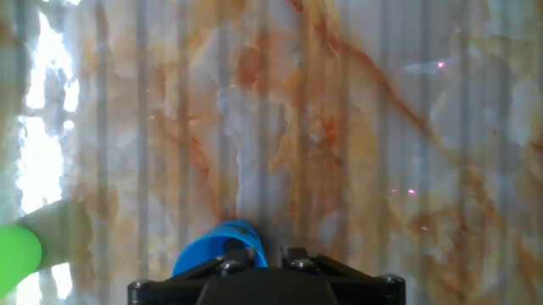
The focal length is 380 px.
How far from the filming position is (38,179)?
1.245ft

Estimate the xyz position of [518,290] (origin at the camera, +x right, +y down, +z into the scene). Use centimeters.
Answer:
(24.5, 14.2, 38.5)

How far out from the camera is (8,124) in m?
0.378

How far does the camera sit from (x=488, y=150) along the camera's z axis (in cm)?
38.2

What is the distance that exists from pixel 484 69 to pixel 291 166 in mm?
214

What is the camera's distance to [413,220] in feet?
1.255

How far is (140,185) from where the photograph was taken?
0.380 metres

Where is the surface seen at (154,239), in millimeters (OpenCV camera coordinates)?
(-118, 90, 381)

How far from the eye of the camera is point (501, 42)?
0.380 metres

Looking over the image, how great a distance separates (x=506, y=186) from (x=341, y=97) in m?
0.186

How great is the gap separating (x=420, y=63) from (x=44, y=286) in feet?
1.422

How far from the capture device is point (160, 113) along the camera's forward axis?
1.242 feet

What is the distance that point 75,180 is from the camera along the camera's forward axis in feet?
1.245

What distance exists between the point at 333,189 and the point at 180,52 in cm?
20.4

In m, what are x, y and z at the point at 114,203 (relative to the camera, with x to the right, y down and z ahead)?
(-0.158, 0.054, 0.380)

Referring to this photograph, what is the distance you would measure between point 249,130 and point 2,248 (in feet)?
0.779

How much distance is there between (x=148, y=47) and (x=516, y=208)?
39.7 centimetres

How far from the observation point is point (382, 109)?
1.246 ft
